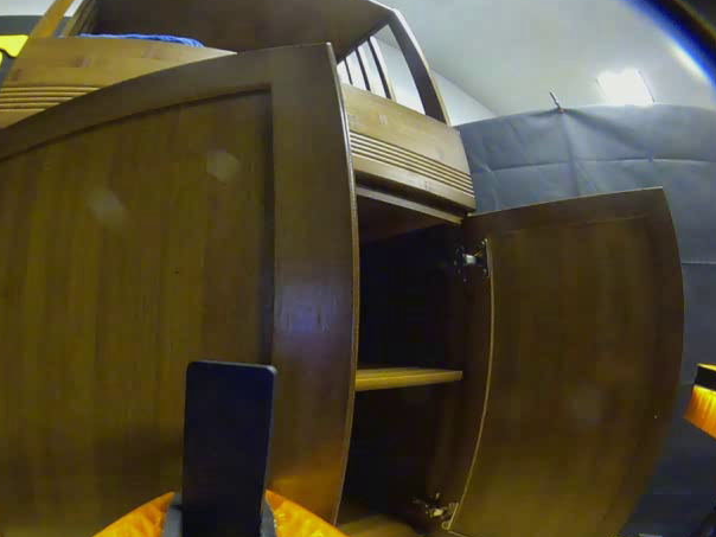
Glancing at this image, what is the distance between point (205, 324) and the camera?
0.15 metres

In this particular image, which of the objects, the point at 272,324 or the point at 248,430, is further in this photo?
the point at 272,324

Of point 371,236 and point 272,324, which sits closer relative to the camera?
point 272,324

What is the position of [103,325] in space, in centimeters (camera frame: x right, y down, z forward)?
(-12.6, 3.1, 15.7)

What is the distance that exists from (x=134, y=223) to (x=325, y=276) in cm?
10.2

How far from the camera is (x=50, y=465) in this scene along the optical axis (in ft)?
0.47

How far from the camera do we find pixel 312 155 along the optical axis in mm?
165

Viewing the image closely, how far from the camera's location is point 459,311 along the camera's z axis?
20.49 inches

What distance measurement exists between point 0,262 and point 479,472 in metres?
0.57

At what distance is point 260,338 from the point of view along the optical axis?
0.15 m

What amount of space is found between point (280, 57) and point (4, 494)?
38.9 centimetres

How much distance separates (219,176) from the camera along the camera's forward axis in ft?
0.54

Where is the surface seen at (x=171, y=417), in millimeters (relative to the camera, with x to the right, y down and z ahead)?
(-82, 78, 145)

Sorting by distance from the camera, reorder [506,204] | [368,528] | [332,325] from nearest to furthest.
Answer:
[332,325] → [368,528] → [506,204]

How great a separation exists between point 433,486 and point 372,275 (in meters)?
0.41

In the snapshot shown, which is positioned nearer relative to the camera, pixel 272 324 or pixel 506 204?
pixel 272 324

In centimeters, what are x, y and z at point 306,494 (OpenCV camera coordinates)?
(-1.4, 10.9, 13.6)

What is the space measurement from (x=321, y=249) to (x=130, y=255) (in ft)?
0.31

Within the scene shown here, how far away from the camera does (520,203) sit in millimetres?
1329

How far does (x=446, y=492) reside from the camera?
44.9cm

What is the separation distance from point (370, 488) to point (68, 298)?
60.3cm

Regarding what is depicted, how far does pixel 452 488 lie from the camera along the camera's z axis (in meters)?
0.44

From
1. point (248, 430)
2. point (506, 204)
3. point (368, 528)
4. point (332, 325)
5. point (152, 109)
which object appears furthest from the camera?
point (506, 204)
